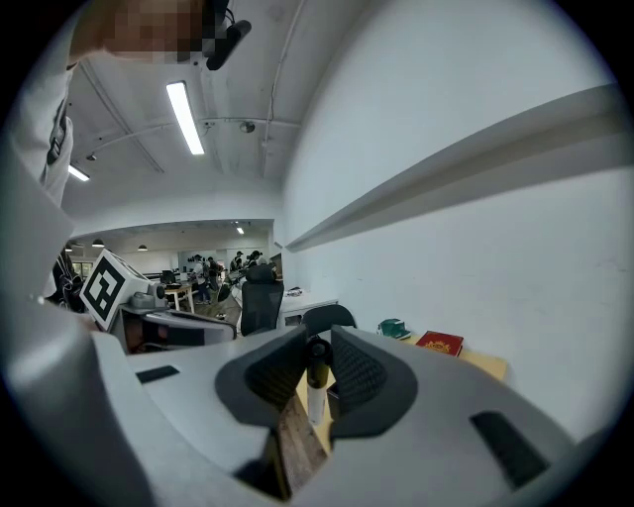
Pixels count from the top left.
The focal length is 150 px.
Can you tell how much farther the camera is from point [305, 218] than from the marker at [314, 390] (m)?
1.6 m.

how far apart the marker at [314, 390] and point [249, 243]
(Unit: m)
5.0 m.

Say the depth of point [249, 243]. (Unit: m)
4.6 m.

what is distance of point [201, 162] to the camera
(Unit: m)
2.5 m.

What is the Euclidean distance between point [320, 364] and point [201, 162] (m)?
4.2 m.

